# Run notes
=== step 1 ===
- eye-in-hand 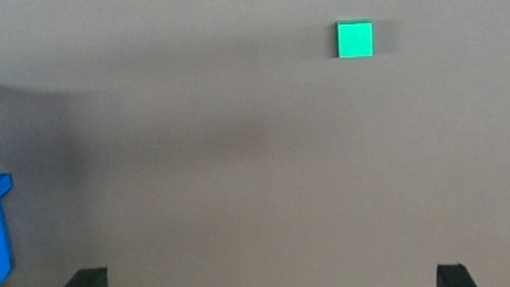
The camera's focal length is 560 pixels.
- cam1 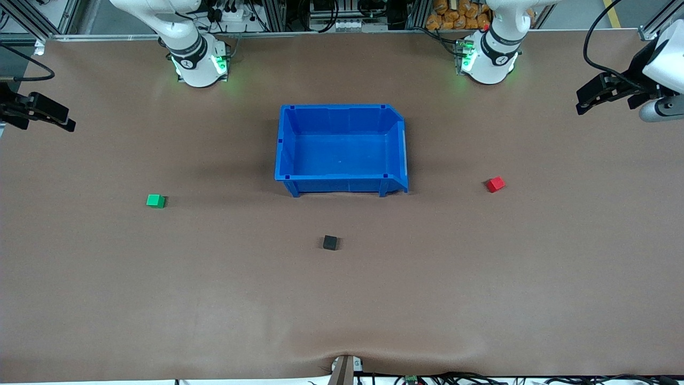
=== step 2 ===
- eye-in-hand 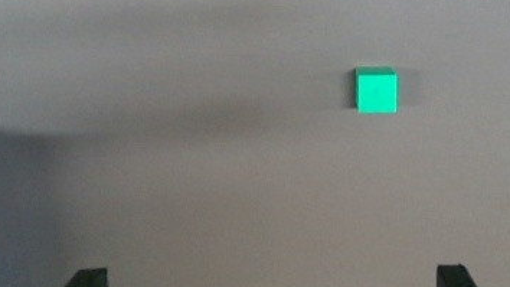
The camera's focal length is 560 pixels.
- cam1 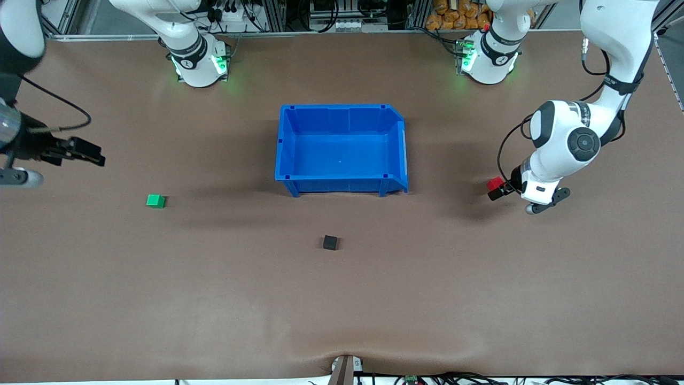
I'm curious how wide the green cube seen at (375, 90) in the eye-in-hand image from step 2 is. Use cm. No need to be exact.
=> 4 centimetres
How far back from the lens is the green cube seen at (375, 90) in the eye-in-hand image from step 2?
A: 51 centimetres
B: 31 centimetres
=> A
